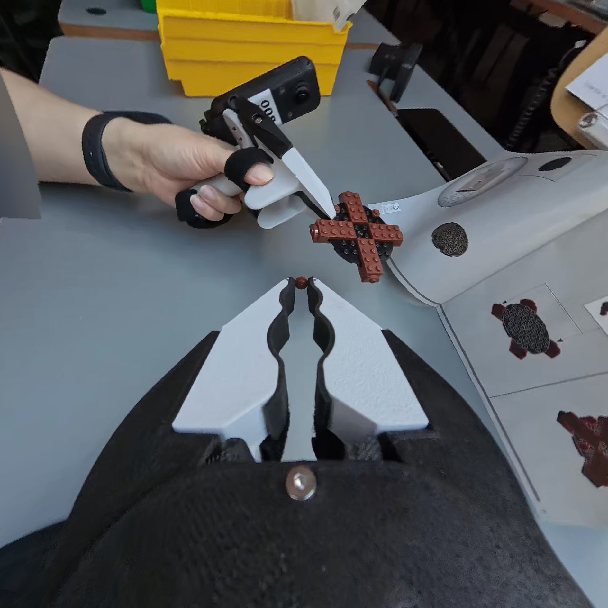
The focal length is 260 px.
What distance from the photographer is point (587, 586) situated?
0.194 m

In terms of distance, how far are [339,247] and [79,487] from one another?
257 mm

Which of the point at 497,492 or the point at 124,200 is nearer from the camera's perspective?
the point at 497,492

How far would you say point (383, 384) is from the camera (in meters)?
0.075

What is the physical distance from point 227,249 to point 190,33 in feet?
1.092

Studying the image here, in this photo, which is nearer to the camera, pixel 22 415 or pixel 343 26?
pixel 22 415

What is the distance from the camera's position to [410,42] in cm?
279.5

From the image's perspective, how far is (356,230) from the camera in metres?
0.216

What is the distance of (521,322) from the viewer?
0.738 feet

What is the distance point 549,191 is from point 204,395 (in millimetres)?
282

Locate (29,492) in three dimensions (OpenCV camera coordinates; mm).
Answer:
(-190, 130, 181)

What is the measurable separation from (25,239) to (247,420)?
14.14 inches

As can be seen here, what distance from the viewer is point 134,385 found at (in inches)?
8.69

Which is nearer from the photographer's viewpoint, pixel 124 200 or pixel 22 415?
pixel 22 415

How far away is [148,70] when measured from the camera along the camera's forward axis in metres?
0.460

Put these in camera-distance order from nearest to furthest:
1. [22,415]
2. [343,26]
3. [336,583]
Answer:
[336,583] → [22,415] → [343,26]

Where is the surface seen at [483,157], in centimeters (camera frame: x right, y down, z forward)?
(32.1, -26.2, 45.8)

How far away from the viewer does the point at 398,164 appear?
41.8 cm

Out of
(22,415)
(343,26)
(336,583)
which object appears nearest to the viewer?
(336,583)

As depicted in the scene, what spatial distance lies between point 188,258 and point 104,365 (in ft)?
0.419

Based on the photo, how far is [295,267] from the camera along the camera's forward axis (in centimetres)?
29.8

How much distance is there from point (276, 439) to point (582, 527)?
0.261 metres

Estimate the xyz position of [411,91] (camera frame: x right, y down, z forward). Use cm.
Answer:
(23.2, -45.7, 55.2)
